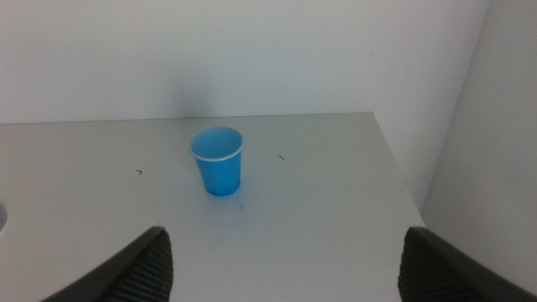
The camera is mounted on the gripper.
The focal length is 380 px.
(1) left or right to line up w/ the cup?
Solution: Left.
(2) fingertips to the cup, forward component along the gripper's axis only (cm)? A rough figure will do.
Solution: 33 cm.
